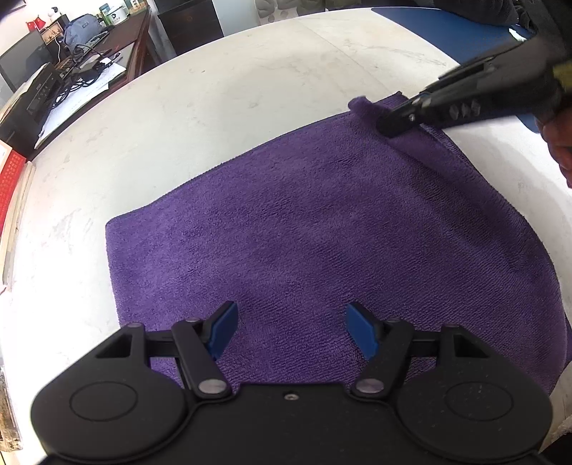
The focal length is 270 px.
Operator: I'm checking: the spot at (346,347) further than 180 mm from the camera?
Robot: nope
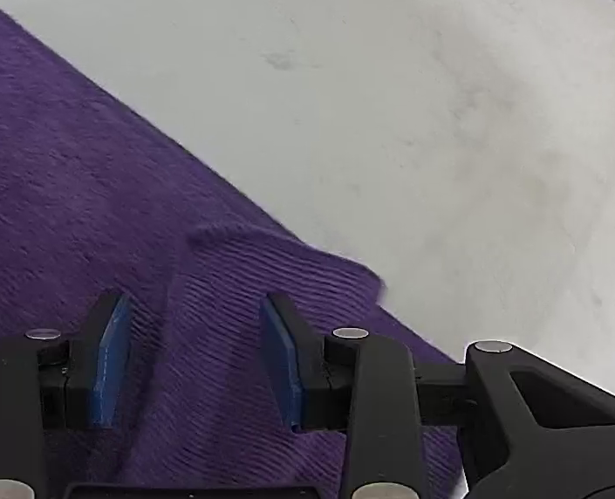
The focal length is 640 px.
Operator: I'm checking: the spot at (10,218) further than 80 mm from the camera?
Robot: yep
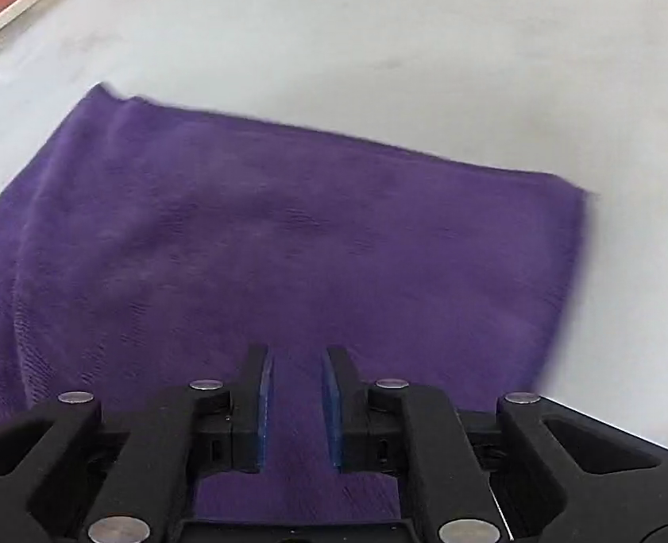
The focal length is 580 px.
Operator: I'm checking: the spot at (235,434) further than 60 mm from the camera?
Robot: yep
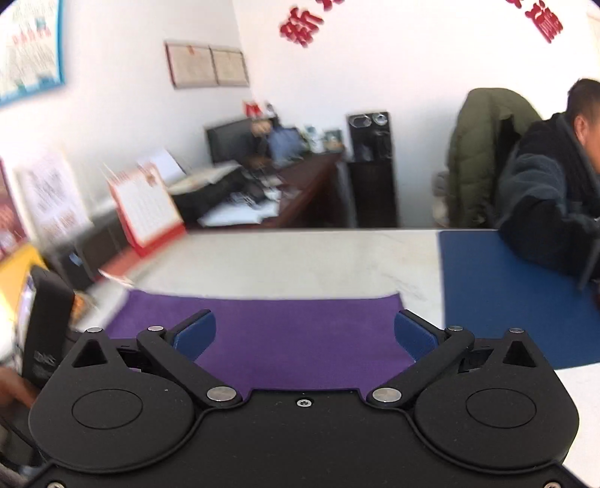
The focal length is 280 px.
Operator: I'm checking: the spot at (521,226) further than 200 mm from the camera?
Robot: yep
